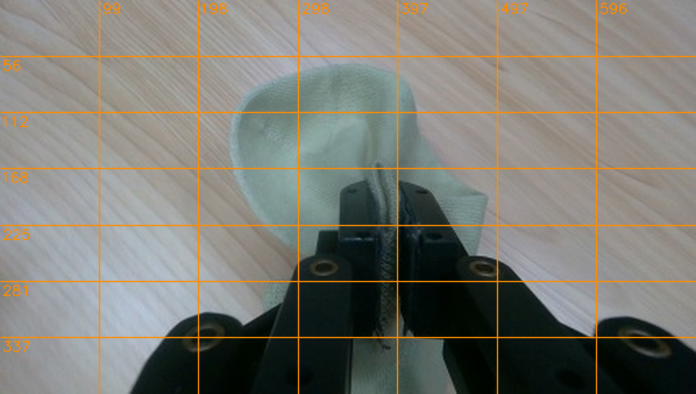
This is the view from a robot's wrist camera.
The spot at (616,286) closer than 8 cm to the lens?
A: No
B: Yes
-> A: No
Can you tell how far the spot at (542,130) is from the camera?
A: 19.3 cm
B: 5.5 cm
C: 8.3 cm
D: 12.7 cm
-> A: 19.3 cm
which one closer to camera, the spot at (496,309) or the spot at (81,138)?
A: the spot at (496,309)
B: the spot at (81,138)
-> A: the spot at (496,309)
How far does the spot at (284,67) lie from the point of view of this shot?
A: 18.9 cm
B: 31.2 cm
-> A: 18.9 cm
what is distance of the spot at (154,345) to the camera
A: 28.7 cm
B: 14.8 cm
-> B: 14.8 cm
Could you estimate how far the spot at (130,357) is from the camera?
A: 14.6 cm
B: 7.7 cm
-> A: 14.6 cm
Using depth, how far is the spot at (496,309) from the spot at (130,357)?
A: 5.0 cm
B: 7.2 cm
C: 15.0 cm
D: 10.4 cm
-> C: 15.0 cm
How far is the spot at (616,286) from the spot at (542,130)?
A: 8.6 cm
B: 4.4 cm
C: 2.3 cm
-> A: 8.6 cm
